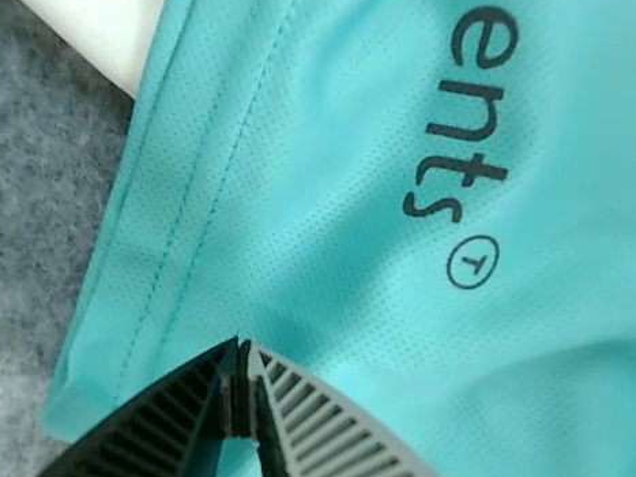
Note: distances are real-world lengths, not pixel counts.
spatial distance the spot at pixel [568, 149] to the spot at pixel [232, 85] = 69 mm.
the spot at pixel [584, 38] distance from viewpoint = 127 mm.
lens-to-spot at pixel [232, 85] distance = 117 mm.
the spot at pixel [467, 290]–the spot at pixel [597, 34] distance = 55 mm.
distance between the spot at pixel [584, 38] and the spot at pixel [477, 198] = 36 mm.
